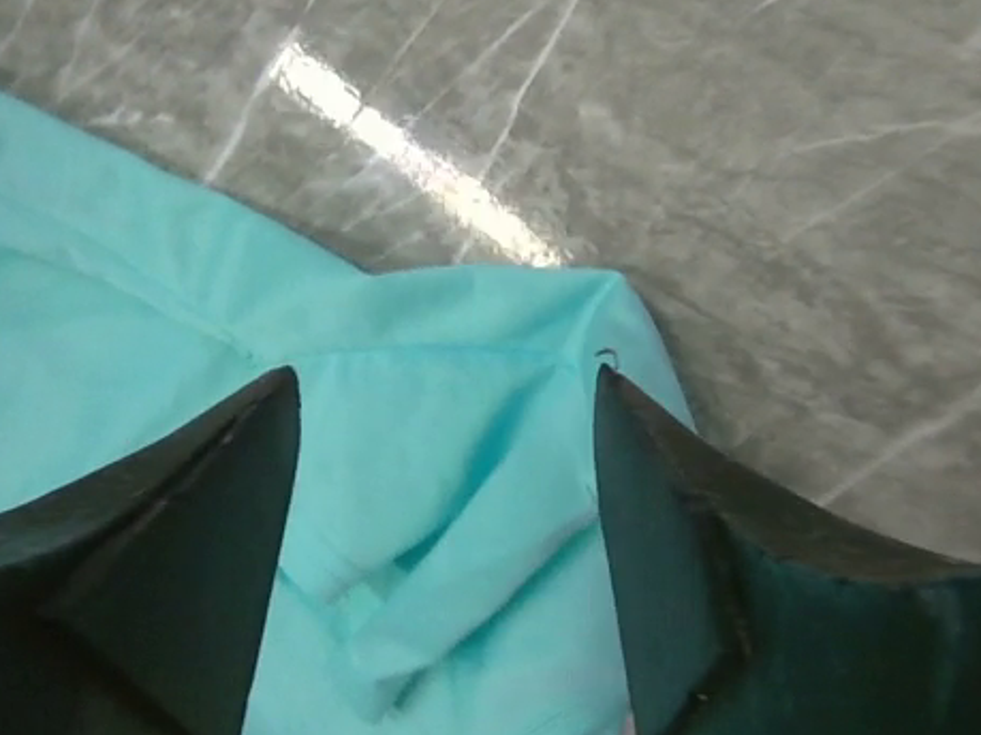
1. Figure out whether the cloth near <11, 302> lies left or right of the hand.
For the cloth near <11, 302>, it's left.
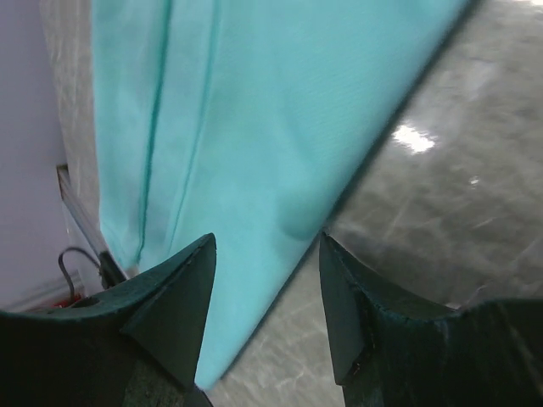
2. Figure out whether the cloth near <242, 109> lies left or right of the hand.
For the cloth near <242, 109>, it's left.
